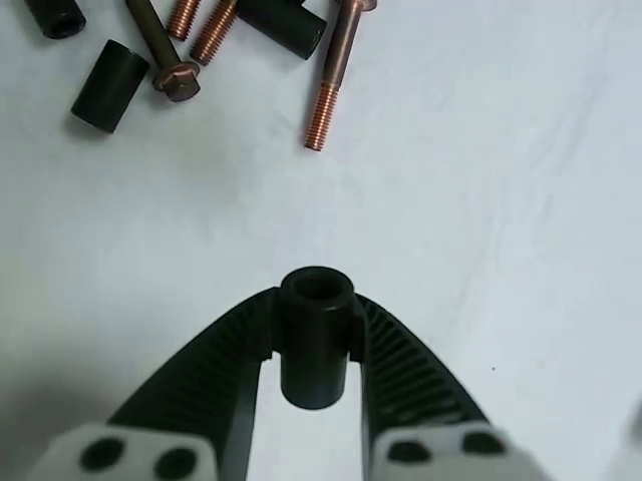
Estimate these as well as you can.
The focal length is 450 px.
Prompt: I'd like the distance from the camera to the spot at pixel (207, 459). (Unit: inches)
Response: 2.8

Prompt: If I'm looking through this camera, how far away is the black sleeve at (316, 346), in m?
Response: 0.127

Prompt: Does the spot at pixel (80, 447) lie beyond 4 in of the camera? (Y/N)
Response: N

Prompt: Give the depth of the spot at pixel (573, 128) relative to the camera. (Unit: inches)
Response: 8.7

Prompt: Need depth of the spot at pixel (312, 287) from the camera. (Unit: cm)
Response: 13.9

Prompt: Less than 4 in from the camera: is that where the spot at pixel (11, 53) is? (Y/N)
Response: N

